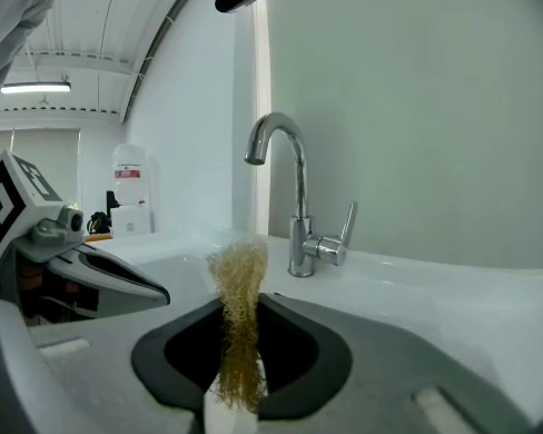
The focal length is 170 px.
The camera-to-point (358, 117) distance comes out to 39 cm.
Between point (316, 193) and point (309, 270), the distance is 26 cm.
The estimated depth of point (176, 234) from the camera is 58 cm.
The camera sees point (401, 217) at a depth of 36 cm.
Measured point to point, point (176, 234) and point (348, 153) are 64 cm apart.
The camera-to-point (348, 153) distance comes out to 42 cm.
